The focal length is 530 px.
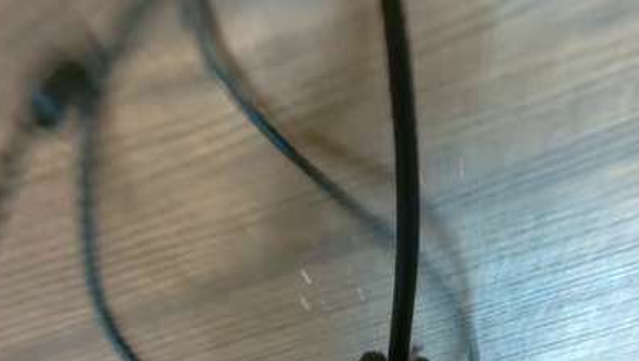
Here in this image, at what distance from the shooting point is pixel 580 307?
0.168m

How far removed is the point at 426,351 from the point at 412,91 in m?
0.094

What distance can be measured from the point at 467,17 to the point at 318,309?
10.8 cm

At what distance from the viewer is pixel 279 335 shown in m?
0.195

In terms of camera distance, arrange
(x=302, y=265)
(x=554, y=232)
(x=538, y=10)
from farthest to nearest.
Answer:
1. (x=302, y=265)
2. (x=554, y=232)
3. (x=538, y=10)

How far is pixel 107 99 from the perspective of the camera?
175 millimetres

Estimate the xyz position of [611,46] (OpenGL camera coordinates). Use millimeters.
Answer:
(82, 38, -139)

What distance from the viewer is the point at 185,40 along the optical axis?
0.537 feet

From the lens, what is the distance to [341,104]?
161mm

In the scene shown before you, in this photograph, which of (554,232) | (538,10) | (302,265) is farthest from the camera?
(302,265)

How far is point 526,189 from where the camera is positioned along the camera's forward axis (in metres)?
0.158

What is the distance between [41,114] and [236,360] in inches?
4.16

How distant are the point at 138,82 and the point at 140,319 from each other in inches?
3.41

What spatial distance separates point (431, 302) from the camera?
178mm

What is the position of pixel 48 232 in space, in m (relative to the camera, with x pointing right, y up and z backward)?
(-0.092, -0.018, -0.198)

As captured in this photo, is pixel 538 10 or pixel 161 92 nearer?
pixel 538 10

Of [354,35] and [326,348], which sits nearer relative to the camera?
[354,35]

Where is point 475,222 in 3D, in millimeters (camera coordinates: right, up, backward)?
(50, -13, -165)

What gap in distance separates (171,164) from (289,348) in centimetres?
7.7

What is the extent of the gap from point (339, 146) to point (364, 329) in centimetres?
6.7

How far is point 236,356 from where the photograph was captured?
20.2 cm

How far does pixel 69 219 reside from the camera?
194 millimetres
